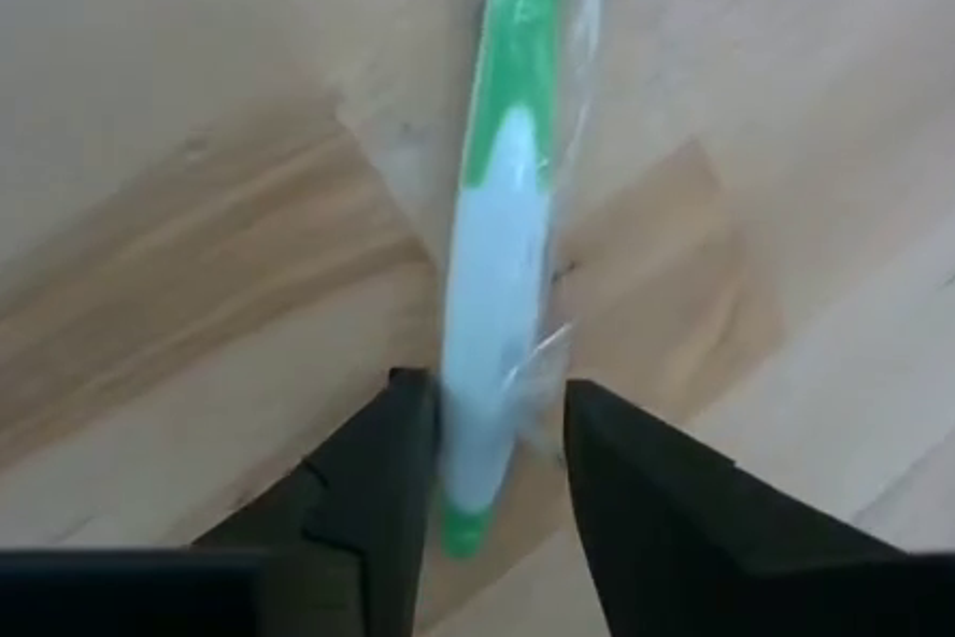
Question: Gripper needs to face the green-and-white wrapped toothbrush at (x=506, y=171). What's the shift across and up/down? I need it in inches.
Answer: 0.0 to the right, then 1.4 up

